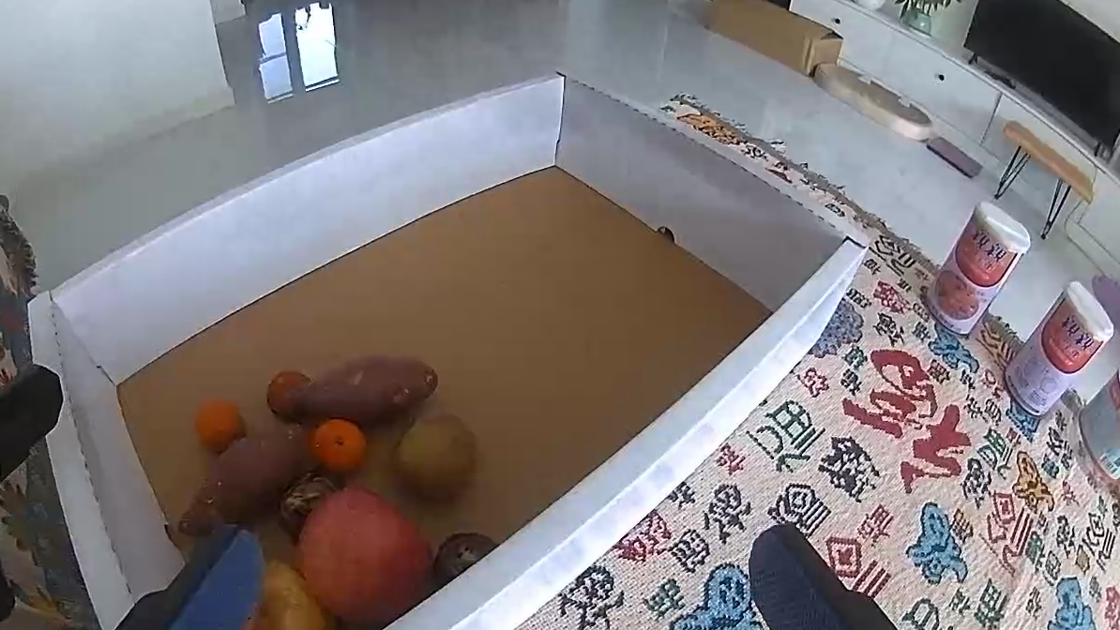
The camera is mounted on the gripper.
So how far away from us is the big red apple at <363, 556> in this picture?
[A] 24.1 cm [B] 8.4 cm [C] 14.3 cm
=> A
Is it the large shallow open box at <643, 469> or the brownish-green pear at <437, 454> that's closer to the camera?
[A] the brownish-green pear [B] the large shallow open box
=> B
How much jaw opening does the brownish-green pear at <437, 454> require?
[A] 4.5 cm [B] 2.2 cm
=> A
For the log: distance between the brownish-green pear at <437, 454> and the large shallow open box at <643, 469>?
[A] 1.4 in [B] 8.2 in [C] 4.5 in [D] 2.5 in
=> C
